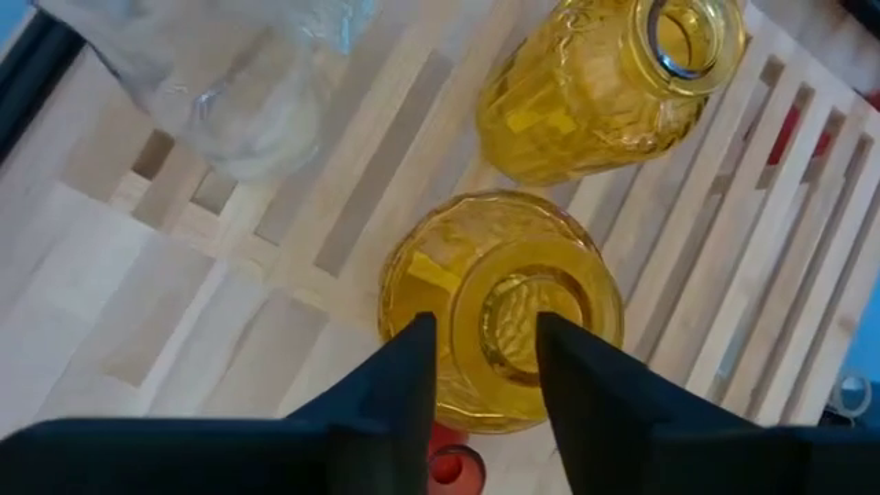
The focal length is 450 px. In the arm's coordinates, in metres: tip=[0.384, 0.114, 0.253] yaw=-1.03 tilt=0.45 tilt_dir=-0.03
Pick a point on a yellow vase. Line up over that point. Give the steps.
Yellow vase: pixel (498, 305)
Where the gripper would land: (485, 329)
Error right in the image ≈ 0.003 m
Error up in the image ≈ 0.007 m
Image right, in the arm's axes = (cos(yaw), sin(yaw)) = (cos(-1.03), sin(-1.03)) = (0.515, -0.857)
Image up, in the arm's axes = (-sin(yaw), cos(yaw)) = (0.857, 0.515)
Move = error right · image right + error up · image up = 0.003 · (0.515, -0.857) + 0.007 · (0.857, 0.515) = (0.008, 0.001) m
Goal = tip + move = (0.384, 0.114) + (0.008, 0.001) = (0.392, 0.115) m
Distance to move = √(0.008² + 0.001²) = 0.008 m
Lined up to begin with (within 0.02 m)? 0.008 < 0.02, so yes
